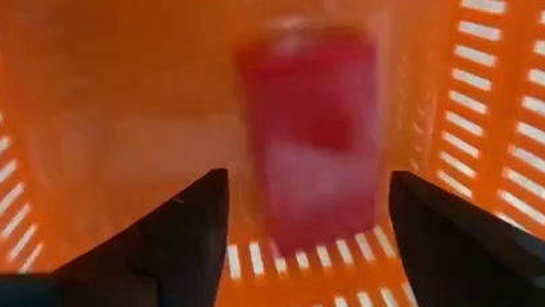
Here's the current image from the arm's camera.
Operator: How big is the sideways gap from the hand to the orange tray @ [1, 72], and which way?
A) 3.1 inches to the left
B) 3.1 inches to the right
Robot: A) 3.1 inches to the left
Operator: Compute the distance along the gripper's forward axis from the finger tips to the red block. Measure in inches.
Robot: 0.7 inches.
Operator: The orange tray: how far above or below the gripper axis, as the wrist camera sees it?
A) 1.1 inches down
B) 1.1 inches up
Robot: B) 1.1 inches up
